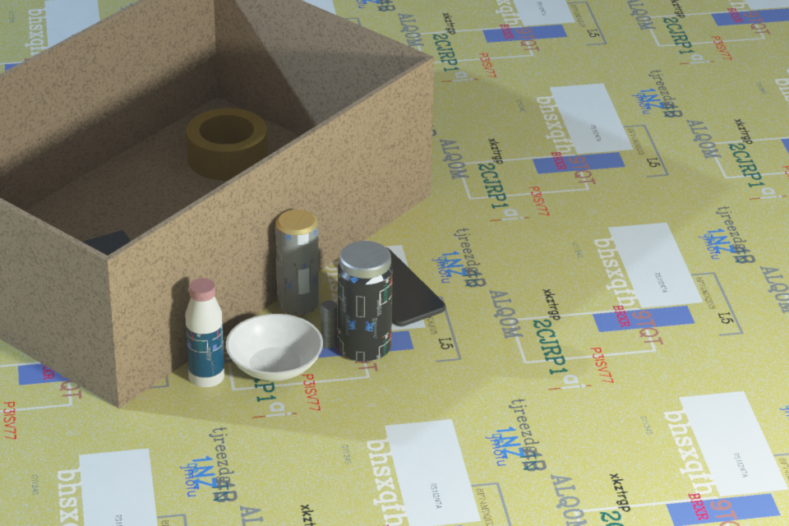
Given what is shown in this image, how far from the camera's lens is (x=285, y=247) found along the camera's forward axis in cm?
277.5

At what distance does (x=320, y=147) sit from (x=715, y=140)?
0.669 meters

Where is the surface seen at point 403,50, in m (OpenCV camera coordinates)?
(0.013, -0.282, 2.955)

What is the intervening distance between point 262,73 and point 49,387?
2.158 feet

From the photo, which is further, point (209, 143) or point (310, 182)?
point (209, 143)

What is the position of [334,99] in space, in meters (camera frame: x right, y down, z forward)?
(-0.084, -0.227, 3.091)

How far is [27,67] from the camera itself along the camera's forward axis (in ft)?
9.551

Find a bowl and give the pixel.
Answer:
[274,346]

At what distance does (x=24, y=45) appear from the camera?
3373 millimetres

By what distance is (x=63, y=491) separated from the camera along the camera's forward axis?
8.413ft

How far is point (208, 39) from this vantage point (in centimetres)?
318.6

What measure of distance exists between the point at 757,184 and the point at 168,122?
83.7 cm

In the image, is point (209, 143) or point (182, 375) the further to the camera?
point (209, 143)

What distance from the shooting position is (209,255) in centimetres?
271.0

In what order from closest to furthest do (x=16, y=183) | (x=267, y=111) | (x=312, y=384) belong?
(x=312, y=384) → (x=16, y=183) → (x=267, y=111)

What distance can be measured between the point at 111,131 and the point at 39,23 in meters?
0.409

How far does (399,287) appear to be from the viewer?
287.7 cm

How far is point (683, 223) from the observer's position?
3.015m

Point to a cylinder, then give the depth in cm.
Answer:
(329, 324), 276.2 cm
